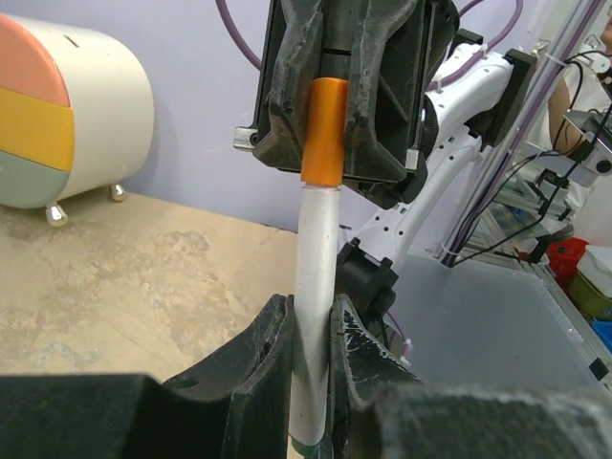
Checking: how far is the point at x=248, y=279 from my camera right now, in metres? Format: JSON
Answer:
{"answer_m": 0.639}
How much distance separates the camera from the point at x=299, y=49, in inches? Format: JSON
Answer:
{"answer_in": 4.0}
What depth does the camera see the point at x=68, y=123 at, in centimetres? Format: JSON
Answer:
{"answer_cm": 51.5}
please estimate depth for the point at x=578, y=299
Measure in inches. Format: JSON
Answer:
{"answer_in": 90.5}
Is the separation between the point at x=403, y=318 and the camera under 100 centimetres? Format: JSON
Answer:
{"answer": true}
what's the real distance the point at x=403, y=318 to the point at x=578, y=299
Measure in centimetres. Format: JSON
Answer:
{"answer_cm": 220.8}
